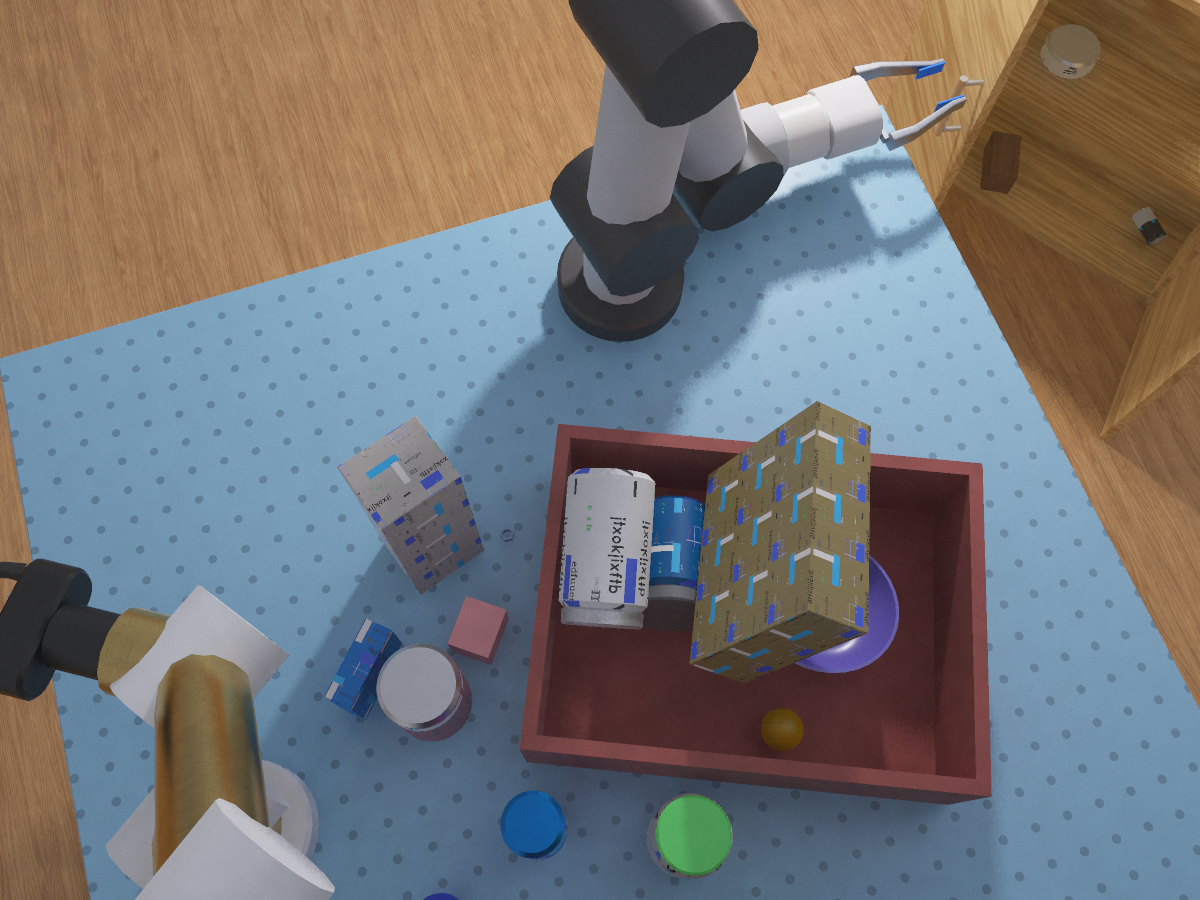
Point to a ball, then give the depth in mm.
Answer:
(782, 729), 1031 mm

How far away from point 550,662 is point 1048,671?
48.9cm

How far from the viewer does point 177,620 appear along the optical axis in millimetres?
894

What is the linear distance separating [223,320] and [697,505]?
1.863 ft

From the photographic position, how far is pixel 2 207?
2.014 m

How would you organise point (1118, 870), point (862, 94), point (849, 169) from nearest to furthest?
point (1118, 870)
point (862, 94)
point (849, 169)

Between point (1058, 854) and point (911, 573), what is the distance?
0.289 m

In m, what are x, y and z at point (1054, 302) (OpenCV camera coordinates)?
(0.802, -0.260, 1.968)

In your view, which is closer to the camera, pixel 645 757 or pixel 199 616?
pixel 199 616

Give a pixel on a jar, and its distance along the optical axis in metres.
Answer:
(606,548), 0.959 metres

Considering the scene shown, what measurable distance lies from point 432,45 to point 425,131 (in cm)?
19.9

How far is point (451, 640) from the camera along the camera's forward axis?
1061 mm

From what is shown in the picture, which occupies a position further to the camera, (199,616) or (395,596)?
(395,596)

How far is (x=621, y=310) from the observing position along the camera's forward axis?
3.913ft

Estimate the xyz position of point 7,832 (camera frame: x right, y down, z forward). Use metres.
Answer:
(-0.870, 0.562, 1.636)

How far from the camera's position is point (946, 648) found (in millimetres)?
1059

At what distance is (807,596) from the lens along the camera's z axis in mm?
842

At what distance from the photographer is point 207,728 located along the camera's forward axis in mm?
795

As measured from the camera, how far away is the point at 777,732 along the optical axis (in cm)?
103.2
